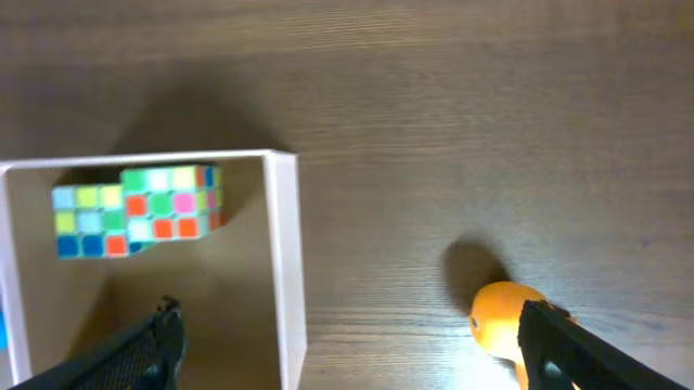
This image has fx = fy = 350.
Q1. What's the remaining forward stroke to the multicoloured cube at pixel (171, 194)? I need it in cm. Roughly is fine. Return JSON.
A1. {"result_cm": 17}

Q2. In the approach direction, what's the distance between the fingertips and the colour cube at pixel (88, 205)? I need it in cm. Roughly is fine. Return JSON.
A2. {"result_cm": 17}

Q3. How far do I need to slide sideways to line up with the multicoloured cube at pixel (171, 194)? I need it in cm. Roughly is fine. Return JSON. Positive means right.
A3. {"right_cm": -13}

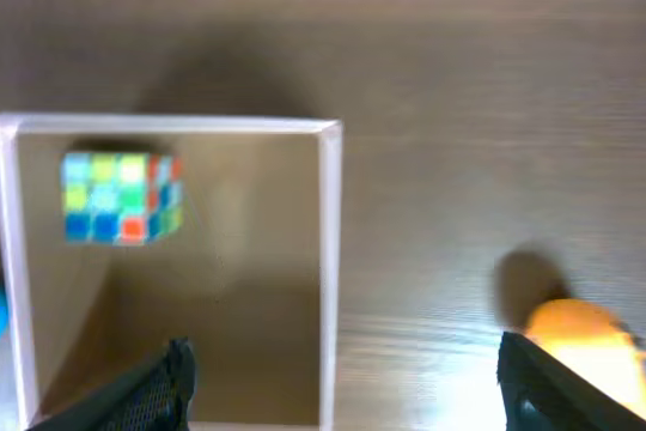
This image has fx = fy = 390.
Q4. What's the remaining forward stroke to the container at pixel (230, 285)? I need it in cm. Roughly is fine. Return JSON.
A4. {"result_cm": 20}

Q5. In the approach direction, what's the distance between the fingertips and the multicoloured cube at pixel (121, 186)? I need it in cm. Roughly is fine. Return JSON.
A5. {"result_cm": 17}

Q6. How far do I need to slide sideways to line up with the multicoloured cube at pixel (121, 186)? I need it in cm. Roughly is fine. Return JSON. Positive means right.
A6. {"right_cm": -14}

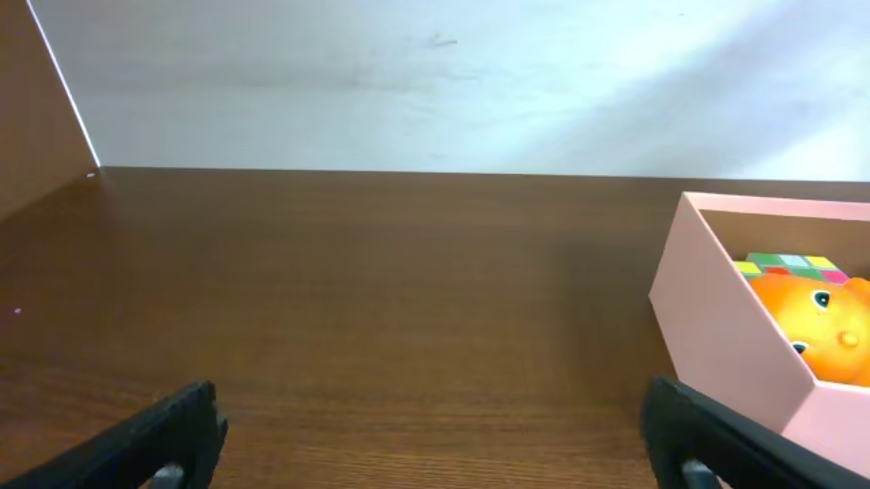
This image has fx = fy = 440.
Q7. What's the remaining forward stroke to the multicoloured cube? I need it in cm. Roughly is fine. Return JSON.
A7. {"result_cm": 22}

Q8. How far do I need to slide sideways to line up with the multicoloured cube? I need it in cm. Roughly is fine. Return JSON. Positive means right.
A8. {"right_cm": 27}

